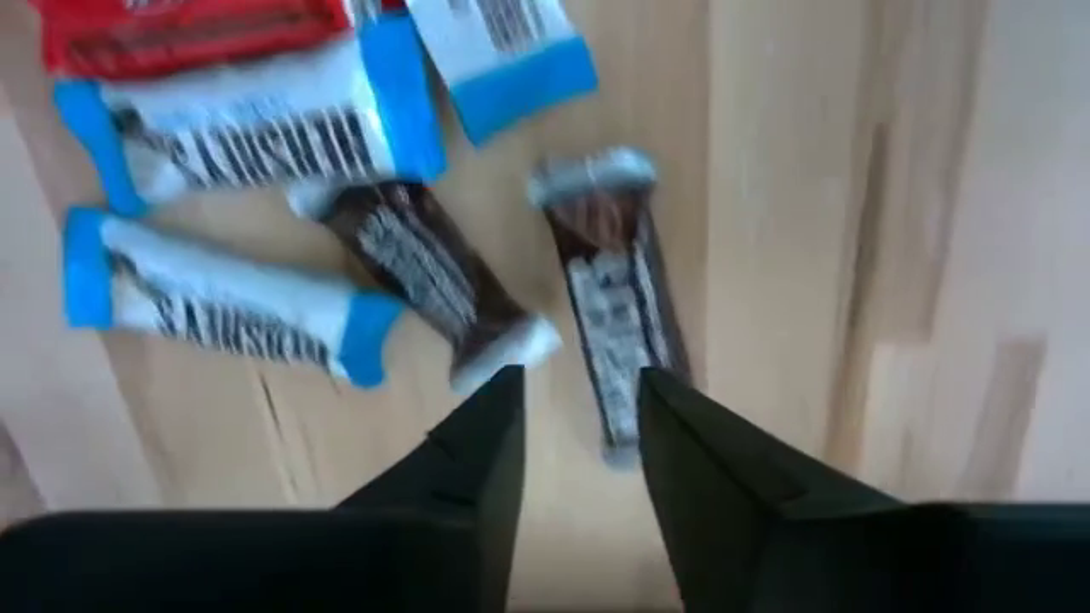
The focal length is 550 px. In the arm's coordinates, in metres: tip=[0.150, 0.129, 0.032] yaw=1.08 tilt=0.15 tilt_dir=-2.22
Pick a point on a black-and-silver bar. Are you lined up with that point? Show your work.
Black-and-silver bar: at (617, 332)
Going straight down, the gripper lands at: (605, 330)
Offset right in the picture ≈ 0.003 m
Offset up in the picture ≈ -0.001 m
Picture right, in the arm's axes = (cos(yaw), sin(yaw)) = (cos(1.08), sin(1.08)) = (0.471, 0.882)
Picture up, in the arm's axes = (-sin(yaw), cos(yaw)) = (-0.882, 0.471)
Move = offset right · picture right + offset up · picture up = 0.003 · (0.471, 0.882) + (-0.001) · (-0.882, 0.471) = (0.002, 0.002) m
New position = tip + move = (0.150, 0.129) + (0.002, 0.002) = (0.152, 0.131) m
Distance to move = √(0.002² + 0.002²) = 0.003 m
Lined up (within 0.02 m)? 0.003 < 0.02, so yes
